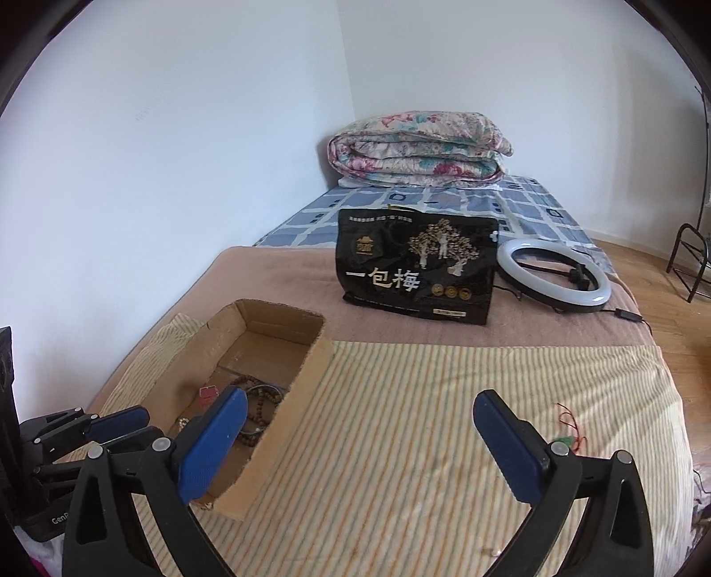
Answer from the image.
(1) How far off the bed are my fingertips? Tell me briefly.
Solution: The tips are 15.9 centimetres up.
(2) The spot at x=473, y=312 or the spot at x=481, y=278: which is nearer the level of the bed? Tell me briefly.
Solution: The spot at x=473, y=312 is lower.
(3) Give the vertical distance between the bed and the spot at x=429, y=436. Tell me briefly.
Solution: It's 0.0 centimetres up.
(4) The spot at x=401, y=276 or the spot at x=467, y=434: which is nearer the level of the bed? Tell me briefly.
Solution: The spot at x=467, y=434 is lower.
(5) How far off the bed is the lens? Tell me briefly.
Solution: The camera is at 26.8 centimetres.
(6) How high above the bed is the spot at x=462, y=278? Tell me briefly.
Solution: Its height is 6.5 centimetres.
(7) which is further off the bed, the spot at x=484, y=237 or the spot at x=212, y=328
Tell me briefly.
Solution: It's the spot at x=484, y=237.
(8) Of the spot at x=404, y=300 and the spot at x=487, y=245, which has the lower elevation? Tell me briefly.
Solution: The spot at x=404, y=300 is lower.
